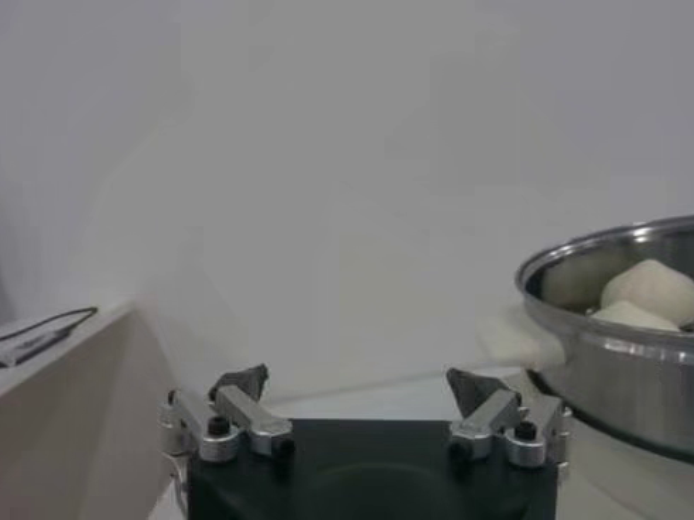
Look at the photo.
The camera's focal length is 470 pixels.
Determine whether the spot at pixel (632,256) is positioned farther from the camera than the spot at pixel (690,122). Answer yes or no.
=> No
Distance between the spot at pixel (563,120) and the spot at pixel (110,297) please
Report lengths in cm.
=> 70.7
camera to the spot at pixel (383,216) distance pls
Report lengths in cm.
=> 66.9
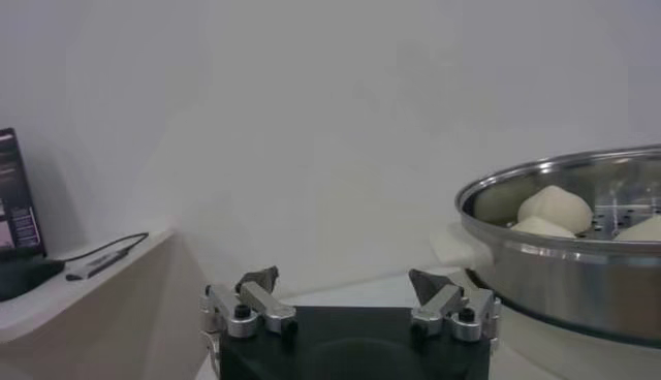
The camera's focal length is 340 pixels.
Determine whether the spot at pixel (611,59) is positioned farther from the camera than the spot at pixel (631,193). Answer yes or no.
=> Yes
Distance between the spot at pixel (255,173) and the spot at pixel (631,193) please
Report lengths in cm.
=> 58.6
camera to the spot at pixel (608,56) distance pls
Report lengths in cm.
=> 59.7
